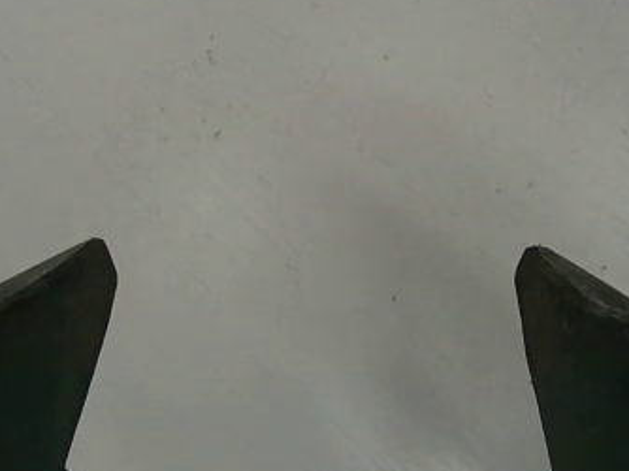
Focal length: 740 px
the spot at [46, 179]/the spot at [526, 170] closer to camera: the spot at [526, 170]
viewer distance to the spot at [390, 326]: 249 millimeters
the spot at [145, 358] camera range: 285 millimeters
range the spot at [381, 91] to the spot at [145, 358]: 133 millimeters
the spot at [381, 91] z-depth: 262 millimeters
